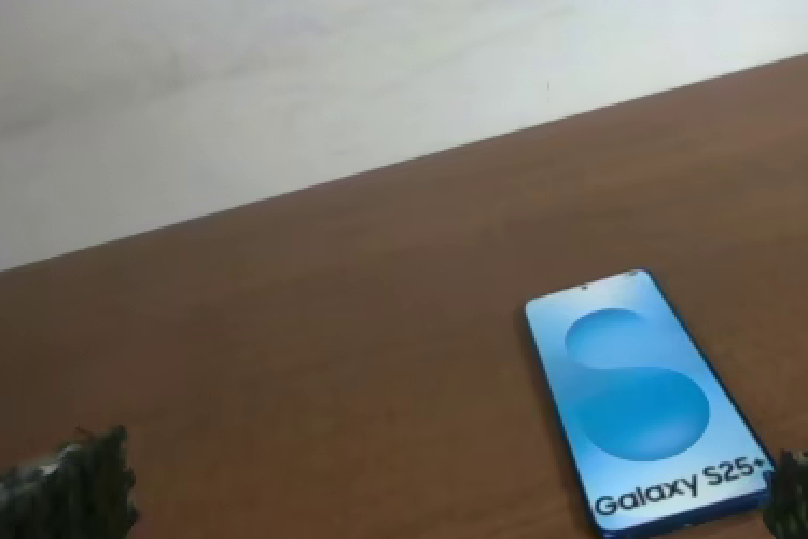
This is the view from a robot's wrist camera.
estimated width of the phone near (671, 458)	7.5 cm
